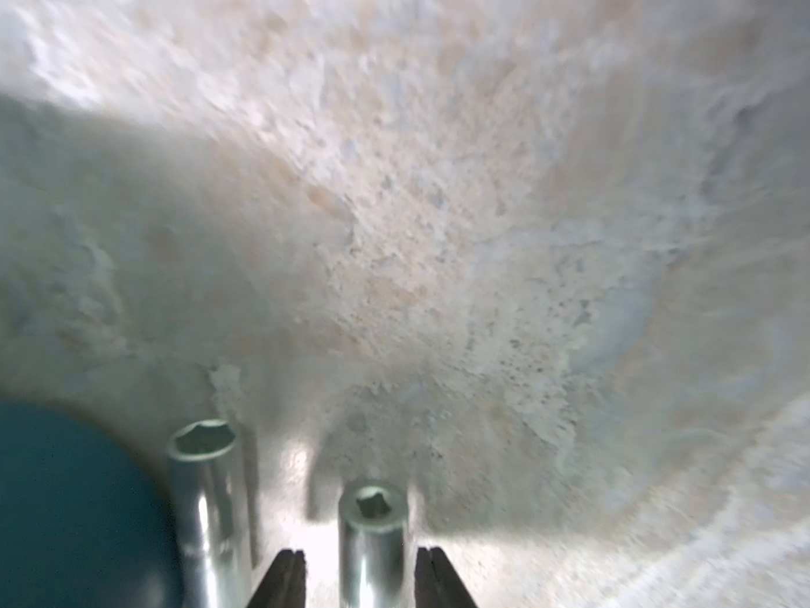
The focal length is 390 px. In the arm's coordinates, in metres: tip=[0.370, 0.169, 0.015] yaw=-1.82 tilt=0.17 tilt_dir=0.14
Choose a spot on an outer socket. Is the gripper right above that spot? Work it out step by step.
Outer socket: pixel (372, 502)
Going straight down, the gripper lands at: (352, 570)
Offset right in the image: about 0.005 m
Offset up in the image: about 0.017 m
Image right, in the arm's axes = (cos(yaw), sin(yaw)) = (cos(-1.82), sin(-1.82)) = (-0.247, -0.969)
Image up, in the arm's axes = (-sin(yaw), cos(yaw)) = (0.969, -0.247)
Move = offset right * image right + offset up * image up = 0.005 * (-0.247, -0.969) + 0.017 * (0.969, -0.247) = (0.015, -0.009) m
Goal = tip + move = (0.370, 0.169) + (0.015, -0.009) = (0.385, 0.160) m
Distance to move = sqrt(0.015^2 + (-0.009)^2) = 0.017 m
Lined up (within 0.02 m)? 0.017 < 0.02, so yes
